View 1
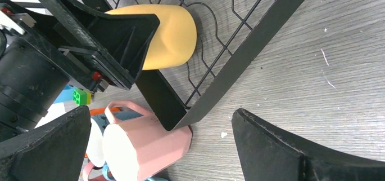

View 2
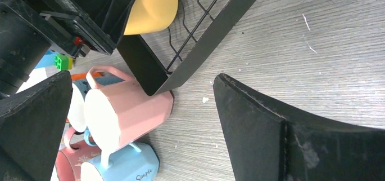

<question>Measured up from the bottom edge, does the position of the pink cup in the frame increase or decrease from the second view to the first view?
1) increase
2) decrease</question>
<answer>2)</answer>
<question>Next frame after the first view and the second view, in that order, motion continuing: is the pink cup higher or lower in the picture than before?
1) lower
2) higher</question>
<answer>2)</answer>
